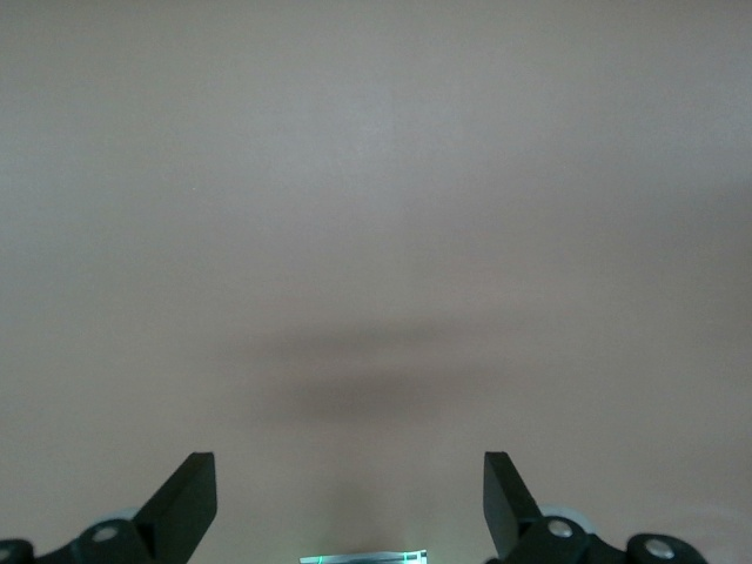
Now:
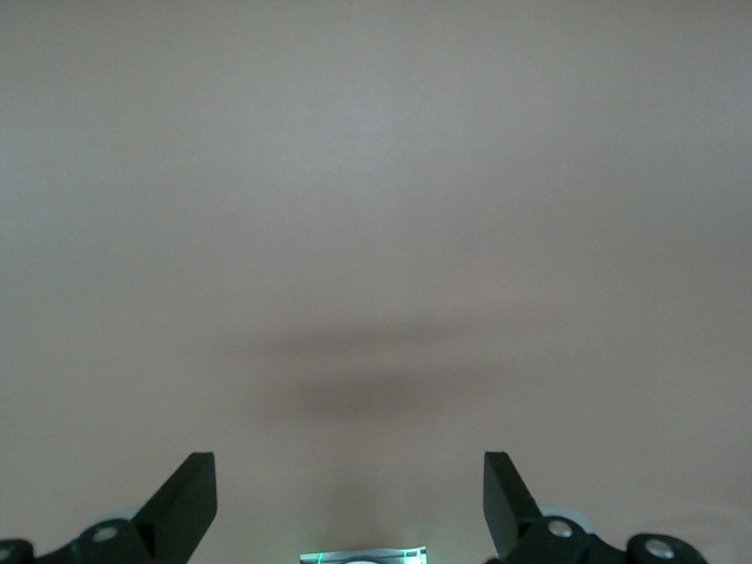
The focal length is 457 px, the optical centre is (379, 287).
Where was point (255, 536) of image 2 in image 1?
[255, 538]
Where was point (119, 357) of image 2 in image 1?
[119, 359]
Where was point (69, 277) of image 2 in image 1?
[69, 279]
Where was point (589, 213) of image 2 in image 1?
[588, 214]
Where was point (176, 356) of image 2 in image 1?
[176, 358]
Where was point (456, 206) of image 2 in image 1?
[456, 207]
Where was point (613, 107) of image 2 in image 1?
[612, 108]
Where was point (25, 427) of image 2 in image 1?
[24, 428]
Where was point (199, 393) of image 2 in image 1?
[199, 394]
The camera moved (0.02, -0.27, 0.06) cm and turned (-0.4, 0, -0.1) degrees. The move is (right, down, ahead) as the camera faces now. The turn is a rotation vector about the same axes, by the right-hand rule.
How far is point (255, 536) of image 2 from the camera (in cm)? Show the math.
In image 1: (255, 538)
Lens distortion: small
Without the rotation = (255, 538) rotated by (0.4, 0, 0.1) degrees = (255, 534)
Parallax in y = 534 - 536 = -2 px, too small to triangulate
Depth ≈ 68.1 cm
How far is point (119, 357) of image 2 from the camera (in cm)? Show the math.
In image 1: (119, 359)
Lens distortion: small
Without the rotation = (119, 359) rotated by (0.4, 0, 0.1) degrees = (119, 355)
Parallax in y = 355 - 357 = -2 px, too small to triangulate
Depth ≈ 63.4 cm
